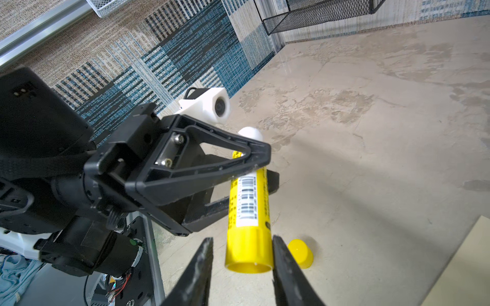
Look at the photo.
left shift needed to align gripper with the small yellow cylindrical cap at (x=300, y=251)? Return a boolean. False
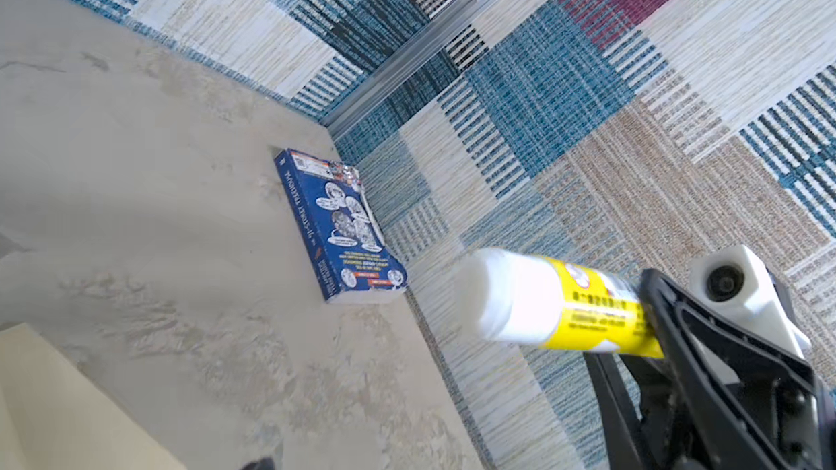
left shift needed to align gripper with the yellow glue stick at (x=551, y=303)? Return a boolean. False
